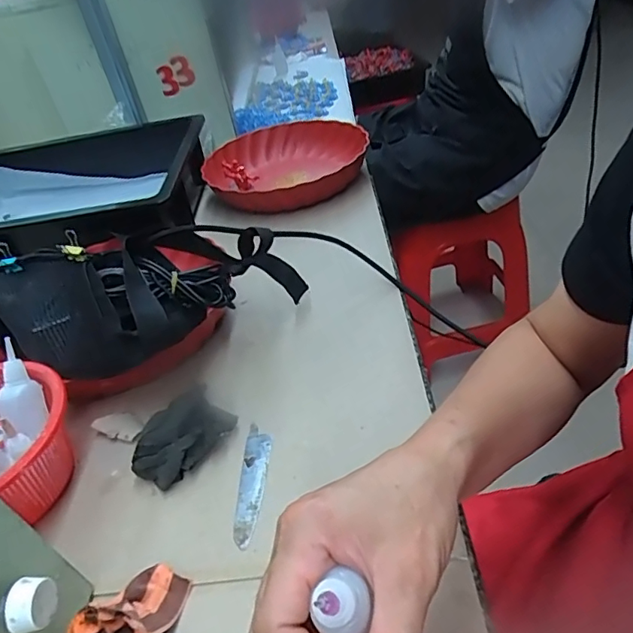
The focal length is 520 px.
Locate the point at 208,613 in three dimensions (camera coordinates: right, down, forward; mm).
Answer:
(-67, 184, 321)

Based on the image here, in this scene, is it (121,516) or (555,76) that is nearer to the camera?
(121,516)

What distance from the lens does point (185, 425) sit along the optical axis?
0.408 m

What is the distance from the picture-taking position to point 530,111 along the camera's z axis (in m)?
0.949

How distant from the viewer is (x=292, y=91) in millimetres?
1130

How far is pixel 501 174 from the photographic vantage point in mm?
1007

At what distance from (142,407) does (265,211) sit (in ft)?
1.020

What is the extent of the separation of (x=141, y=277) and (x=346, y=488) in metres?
0.274

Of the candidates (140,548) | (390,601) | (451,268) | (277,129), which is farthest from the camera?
(451,268)

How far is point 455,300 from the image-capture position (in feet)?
5.450

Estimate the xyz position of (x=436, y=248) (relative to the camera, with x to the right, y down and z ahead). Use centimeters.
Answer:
(26.7, -15.1, 115.4)

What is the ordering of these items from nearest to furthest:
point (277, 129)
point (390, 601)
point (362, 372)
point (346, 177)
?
point (390, 601) → point (362, 372) → point (346, 177) → point (277, 129)

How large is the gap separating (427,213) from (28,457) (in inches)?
32.37

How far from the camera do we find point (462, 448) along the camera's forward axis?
25.5 centimetres

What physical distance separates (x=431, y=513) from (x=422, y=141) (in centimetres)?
92.5

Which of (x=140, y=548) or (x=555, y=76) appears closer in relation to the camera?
(x=140, y=548)

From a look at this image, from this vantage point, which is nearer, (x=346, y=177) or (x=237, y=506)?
(x=237, y=506)

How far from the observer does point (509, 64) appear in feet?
2.940

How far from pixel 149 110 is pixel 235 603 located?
0.765m

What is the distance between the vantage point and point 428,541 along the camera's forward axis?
21.0cm

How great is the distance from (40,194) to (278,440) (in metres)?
0.694

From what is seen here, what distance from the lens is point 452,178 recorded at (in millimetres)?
993

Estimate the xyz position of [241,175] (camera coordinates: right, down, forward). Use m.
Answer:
(-0.106, -0.200, 0.737)
